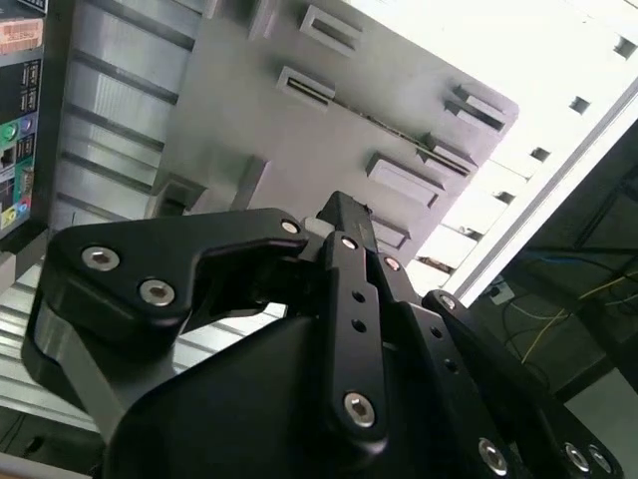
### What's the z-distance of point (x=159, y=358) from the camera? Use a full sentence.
Point (x=159, y=358) lies at roughly 0.074 m from the camera.

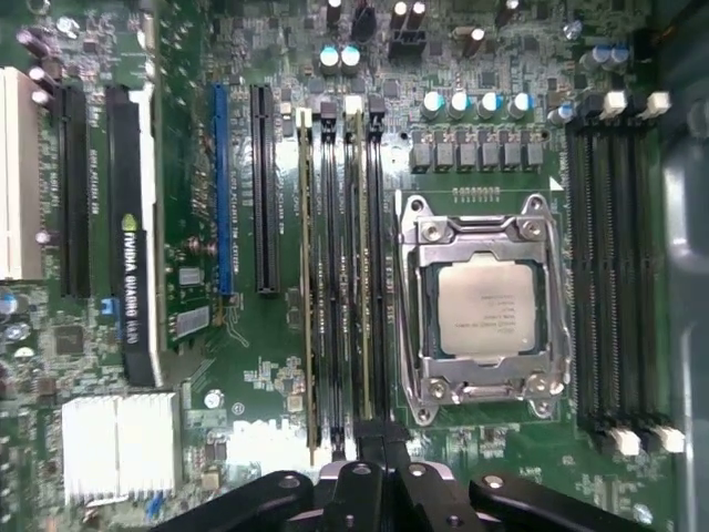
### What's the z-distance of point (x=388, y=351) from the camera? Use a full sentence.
Point (x=388, y=351) lies at roughly 0.196 m from the camera.

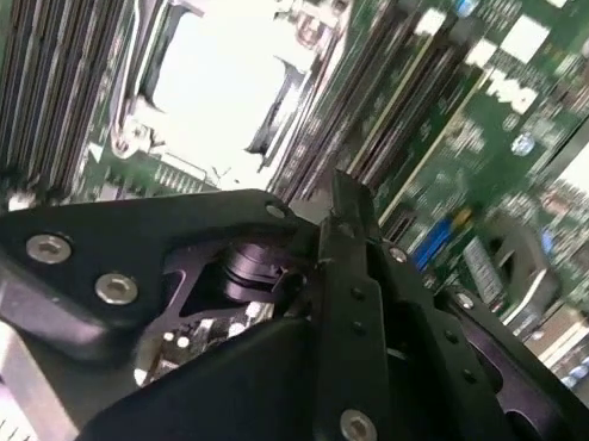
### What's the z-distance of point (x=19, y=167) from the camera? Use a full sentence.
Point (x=19, y=167) lies at roughly 0.214 m from the camera.

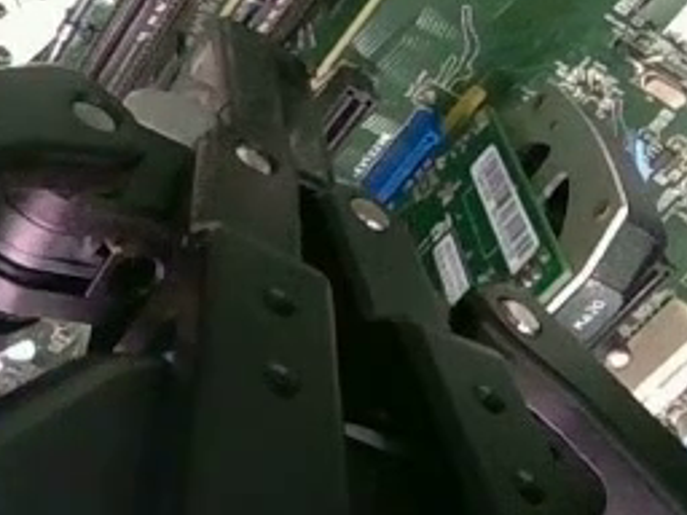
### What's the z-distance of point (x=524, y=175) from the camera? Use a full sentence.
Point (x=524, y=175) lies at roughly 0.197 m from the camera.

